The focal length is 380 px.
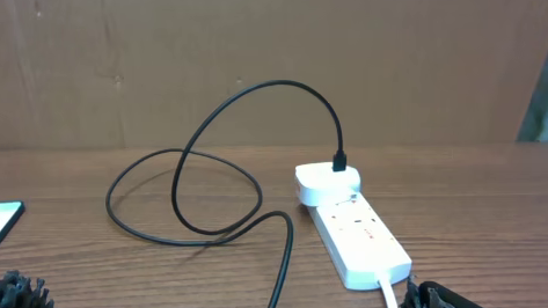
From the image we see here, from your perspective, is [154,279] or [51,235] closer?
[154,279]

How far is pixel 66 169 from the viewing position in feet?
1.78

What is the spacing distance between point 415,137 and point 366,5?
23.2cm

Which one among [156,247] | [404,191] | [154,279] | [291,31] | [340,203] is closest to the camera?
[154,279]

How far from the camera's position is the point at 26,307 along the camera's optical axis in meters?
0.08

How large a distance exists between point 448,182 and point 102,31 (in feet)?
1.76

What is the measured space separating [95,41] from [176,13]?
0.432ft

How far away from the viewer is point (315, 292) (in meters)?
0.34

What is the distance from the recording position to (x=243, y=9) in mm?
546

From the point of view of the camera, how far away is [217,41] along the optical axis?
1.841 feet

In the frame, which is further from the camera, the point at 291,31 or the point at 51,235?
the point at 291,31

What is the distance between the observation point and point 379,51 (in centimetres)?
58.8

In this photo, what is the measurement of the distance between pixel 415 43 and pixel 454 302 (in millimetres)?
566

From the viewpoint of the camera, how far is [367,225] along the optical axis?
394mm

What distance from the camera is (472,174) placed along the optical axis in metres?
0.56

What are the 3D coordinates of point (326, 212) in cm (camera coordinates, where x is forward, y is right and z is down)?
(41.4, 5.5, 6.3)

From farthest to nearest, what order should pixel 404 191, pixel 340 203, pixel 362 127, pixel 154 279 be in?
pixel 362 127
pixel 404 191
pixel 340 203
pixel 154 279

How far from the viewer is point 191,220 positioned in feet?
1.42

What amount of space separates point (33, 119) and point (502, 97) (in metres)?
0.76

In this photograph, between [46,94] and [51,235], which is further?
[46,94]

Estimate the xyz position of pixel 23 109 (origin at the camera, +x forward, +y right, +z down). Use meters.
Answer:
(0.577, -0.412, -0.074)

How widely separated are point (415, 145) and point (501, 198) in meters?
0.17

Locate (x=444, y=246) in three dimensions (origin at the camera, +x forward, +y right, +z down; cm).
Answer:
(40.6, 17.4, 9.5)
